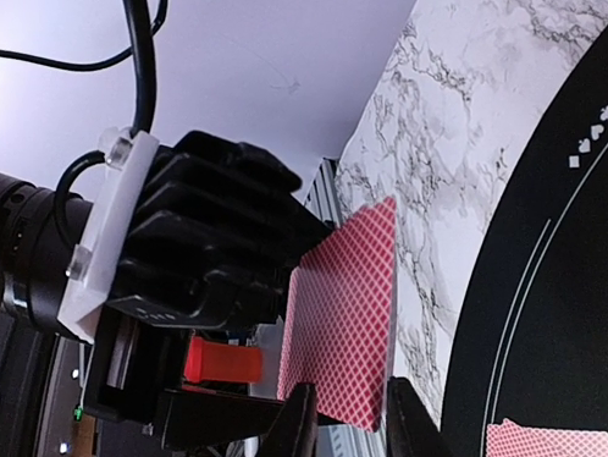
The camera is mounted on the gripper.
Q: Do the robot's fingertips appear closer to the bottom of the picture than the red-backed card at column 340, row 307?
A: yes
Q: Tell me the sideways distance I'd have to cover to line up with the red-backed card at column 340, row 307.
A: left 0.3 cm
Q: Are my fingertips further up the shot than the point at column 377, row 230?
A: no
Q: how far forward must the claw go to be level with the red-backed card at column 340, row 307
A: around 4.0 cm
